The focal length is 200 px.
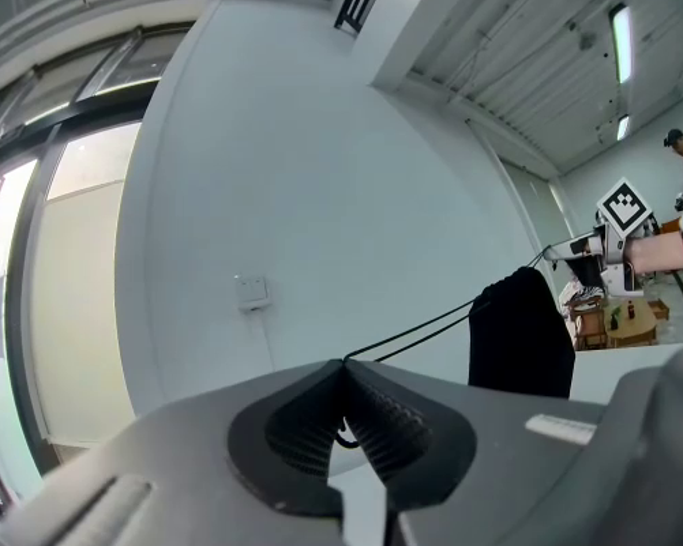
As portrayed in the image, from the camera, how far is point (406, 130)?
39.03 inches

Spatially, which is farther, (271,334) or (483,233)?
(483,233)

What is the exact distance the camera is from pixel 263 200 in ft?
1.952

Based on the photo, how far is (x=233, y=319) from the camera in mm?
492

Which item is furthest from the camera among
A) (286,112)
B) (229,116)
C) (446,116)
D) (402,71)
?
(446,116)

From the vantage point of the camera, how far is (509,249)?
1085mm

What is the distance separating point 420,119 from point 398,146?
0.485m

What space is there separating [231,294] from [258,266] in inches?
4.23

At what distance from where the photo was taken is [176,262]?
46.3 cm

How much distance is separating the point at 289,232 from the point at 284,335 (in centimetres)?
30.2

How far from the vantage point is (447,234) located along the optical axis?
2.840 ft

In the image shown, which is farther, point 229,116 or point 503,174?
point 503,174

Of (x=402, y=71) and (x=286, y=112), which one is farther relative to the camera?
(x=402, y=71)

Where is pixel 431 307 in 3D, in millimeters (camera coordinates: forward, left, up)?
(728, -334, -130)

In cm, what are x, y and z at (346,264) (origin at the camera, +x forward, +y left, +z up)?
(64.6, -1.7, 2.6)

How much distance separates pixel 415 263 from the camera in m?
0.749

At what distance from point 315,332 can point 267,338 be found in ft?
0.427

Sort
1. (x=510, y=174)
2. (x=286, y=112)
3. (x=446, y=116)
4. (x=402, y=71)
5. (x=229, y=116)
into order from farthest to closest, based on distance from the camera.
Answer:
1. (x=510, y=174)
2. (x=446, y=116)
3. (x=402, y=71)
4. (x=286, y=112)
5. (x=229, y=116)

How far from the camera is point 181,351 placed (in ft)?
1.385

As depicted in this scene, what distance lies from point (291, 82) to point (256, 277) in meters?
1.017

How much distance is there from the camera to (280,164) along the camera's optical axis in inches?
25.41

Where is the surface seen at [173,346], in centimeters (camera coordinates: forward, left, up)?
(41.7, 41.8, -19.2)

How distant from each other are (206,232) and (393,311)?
24.51 inches
